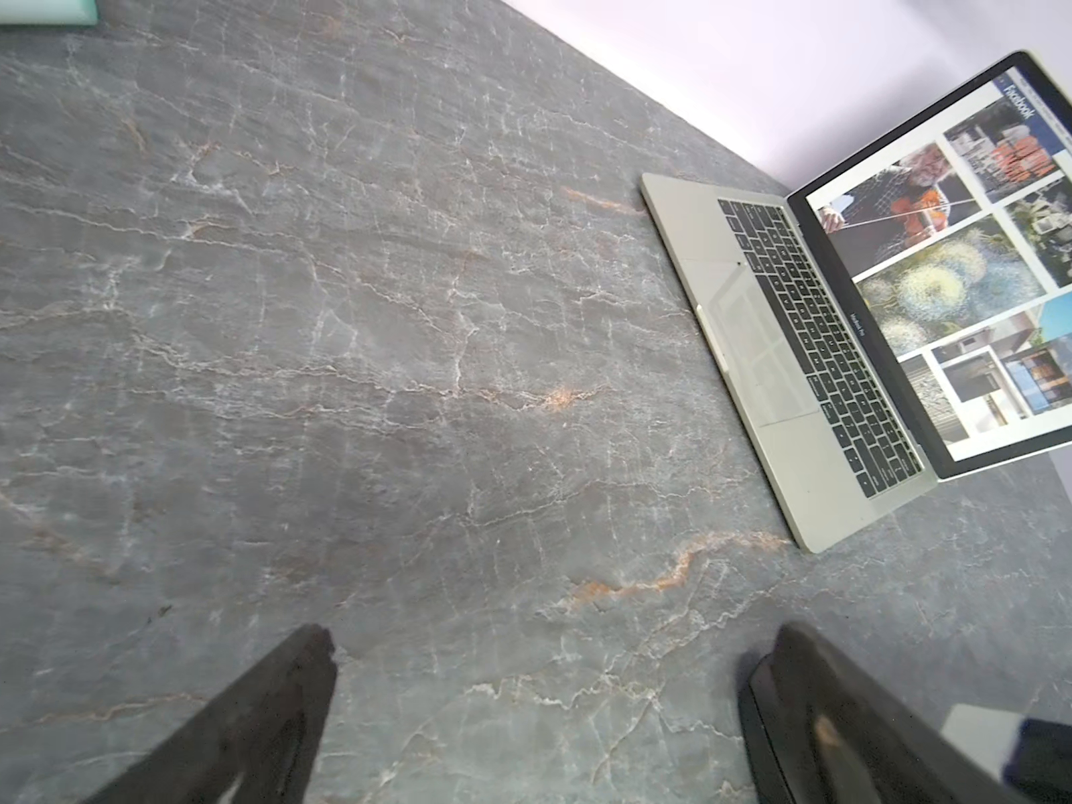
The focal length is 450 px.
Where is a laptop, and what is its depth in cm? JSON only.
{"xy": [766, 364], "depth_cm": 36.2}
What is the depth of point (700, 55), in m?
0.474
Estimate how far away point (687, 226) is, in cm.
39.2
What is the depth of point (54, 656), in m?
0.142
